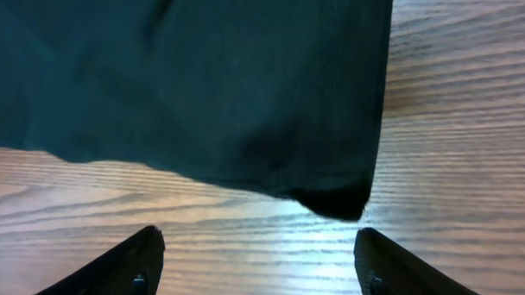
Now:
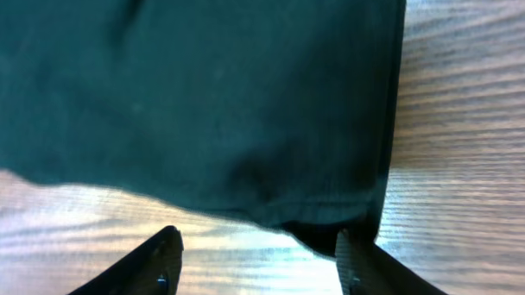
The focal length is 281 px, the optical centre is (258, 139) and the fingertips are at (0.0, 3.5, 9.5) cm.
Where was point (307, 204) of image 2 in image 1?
[310, 173]
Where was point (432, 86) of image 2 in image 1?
[413, 74]
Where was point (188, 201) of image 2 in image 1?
[205, 174]
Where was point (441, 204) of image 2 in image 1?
[421, 173]
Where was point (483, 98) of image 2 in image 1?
[453, 84]
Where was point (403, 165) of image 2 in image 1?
[389, 139]
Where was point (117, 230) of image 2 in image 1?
[137, 204]
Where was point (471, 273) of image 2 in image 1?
[445, 230]
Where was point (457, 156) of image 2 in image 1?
[433, 132]
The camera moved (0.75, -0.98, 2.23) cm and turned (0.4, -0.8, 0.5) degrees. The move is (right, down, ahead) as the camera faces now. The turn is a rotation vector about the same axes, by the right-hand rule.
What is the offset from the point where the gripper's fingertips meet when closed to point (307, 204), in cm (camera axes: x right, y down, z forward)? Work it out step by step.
Same point in image 1: (310, 173)
Lens distortion: small
Without the rotation = (310, 173) rotated by (-0.4, 0.8, -0.5) degrees = (314, 175)
Disparity in y = 175 − 204 = -29 px
Pixels from centre = 175 − 139 = 36 px
Depth = (focal length × move down − pixels from centre × move ahead) ÷ disparity = (281 × (-0.98) − 36 × 2.23) ÷ (-29) = (-275.38 − 80.28) ÷ (-29) = -355.66 ÷ (-29) = 12.3 cm
Right of the camera = (x − centre x) × depth ÷ focal length = (307 − 258) × 12.3 ÷ 281 = 2.1 cm
Down from the camera = (y − centre y) × depth ÷ focal length = (204 − 139) × 12.3 ÷ 281 = 2.8 cm
Offset = (right, down, depth) − fingertips = (2.1, 2.8, 12.3) − (0.0, 3.5, 9.5) = (2.1, -0.7, 2.8) cm
Would the fingertips close on that exact spot? no
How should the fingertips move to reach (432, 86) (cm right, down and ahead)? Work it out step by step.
Same point in image 1: (413, 74)
Lens distortion: small
Without the rotation = (413, 74) rotated by (-0.4, 0.8, -0.5) degrees = (417, 74)
Disparity in x = 417 − 432 = -15 px
Pixels from centre = 417 − 258 = 159 px
Depth = (focal length × move right − pixels from centre × move ahead) ÷ disparity = (281 × 0.75 − 159 × 2.23) ÷ (-15) = (210.75 − 354.57) ÷ (-15) = -143.82 ÷ (-15) = 9.6 cm
Right of the camera = (x − centre x) × depth ÷ focal length = (432 − 258) × 9.6 ÷ 281 = 5.9 cm
Down from the camera = (y − centre y) × depth ÷ focal length = (86 − 139) × 9.6 ÷ 281 = -1.8 cm
Offset = (right, down, depth) − fingertips = (5.9, -1.8, 9.6) − (0.0, 3.5, 9.5) = (5.9, -5.3, 0.1) cm
Would the fingertips close on that exact spot? no
